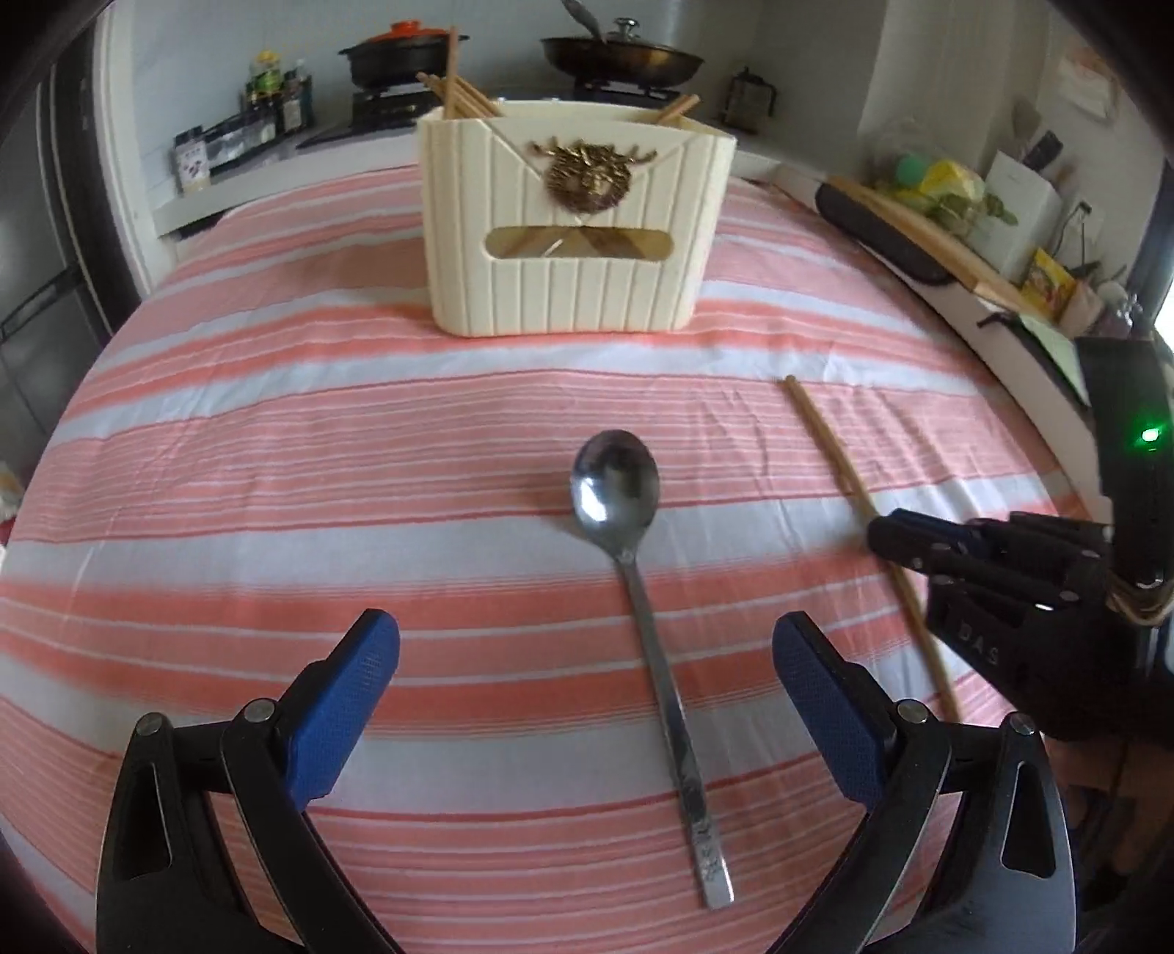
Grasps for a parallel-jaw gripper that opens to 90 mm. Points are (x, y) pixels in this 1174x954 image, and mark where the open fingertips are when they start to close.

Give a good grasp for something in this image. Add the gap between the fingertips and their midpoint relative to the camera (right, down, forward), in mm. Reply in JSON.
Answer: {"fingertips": [[537, 473], [690, 493]], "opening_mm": 63, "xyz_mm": [13, -1, 181]}

